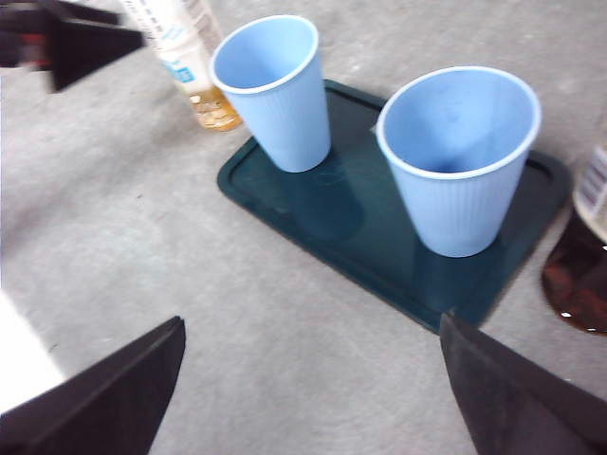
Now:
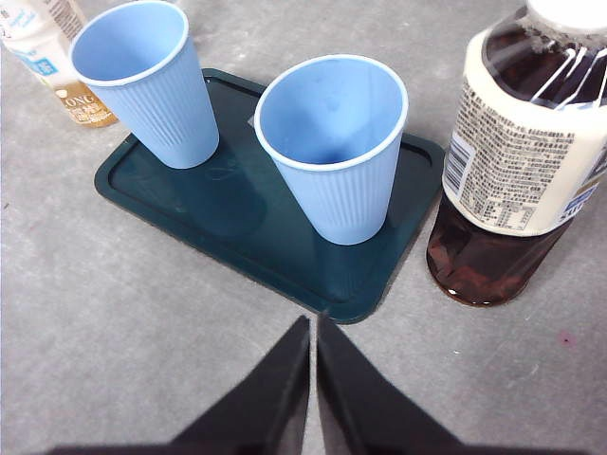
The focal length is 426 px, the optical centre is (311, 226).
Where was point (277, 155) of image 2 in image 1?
[399, 162]
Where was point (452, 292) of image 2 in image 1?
[567, 316]
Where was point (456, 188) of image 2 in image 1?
[592, 204]
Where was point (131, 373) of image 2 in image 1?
[238, 357]
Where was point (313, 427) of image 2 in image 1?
[409, 433]
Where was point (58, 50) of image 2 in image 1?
[197, 60]
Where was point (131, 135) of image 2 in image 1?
[251, 139]
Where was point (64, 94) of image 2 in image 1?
[197, 99]
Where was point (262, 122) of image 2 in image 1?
[385, 130]
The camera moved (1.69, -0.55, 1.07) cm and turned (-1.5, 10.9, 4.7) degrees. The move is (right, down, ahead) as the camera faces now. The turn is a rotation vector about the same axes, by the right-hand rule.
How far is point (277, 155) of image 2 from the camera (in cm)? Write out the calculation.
Same point in image 1: (399, 162)
Lens distortion: small
Without the rotation = (399, 162) rotated by (1.5, -10.9, -4.7) degrees = (311, 148)
Parallax in x = 311 − 277 = 34 px
Pixels from centre = 311 − 311 = 0 px
Depth = (focal length × move right − pixels from centre × move ahead) / parallax = (426 × 1.69 − 0 × 1.07) / 34 = (719.94 − 0) / 34 = 719.94 / 34 = 21.2 cm
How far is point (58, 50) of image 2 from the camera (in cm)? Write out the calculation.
Same point in image 1: (197, 60)
Lens distortion: small
Without the rotation = (197, 60) rotated by (1.5, -10.9, -4.7) degrees = (87, 48)
Parallax in x = 87 − 58 = 29 px
Pixels from centre = 87 − 311 = -224 px
Depth = (focal length × move right − pixels from centre × move ahead) / parallax = (426 × 1.69 − (-224) × 1.07) / 29 = (719.94 − (-239.68)) / 29 = 959.62 / 29 = 33.1 cm
